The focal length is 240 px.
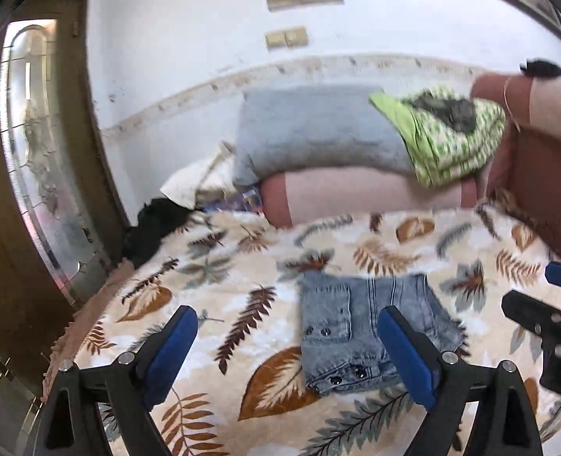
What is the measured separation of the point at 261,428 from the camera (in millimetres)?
237

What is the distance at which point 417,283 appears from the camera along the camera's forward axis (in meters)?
0.383

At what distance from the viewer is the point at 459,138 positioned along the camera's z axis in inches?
21.67

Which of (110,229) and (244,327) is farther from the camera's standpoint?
(110,229)

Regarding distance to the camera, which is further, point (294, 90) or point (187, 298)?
point (294, 90)

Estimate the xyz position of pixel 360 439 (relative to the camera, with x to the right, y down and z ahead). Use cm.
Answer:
(10.0, 26.4, 19.9)

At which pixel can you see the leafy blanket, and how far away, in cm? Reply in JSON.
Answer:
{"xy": [224, 343], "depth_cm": 39.0}

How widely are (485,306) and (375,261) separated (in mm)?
286

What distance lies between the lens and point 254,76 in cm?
88.2

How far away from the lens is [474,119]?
54.2 centimetres

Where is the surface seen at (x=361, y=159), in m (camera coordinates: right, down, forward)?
(0.258, -0.220, 0.714)

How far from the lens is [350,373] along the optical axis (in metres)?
0.257

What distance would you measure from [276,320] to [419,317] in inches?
10.26

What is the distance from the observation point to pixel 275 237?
74.0 cm

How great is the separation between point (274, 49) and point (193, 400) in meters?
1.167

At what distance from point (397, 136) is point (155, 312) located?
83.8 centimetres

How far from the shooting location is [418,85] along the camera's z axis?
78.2 cm

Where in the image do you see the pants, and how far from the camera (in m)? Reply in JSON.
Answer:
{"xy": [368, 337], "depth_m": 0.297}

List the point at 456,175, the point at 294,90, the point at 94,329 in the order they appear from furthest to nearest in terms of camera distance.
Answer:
the point at 294,90 → the point at 456,175 → the point at 94,329
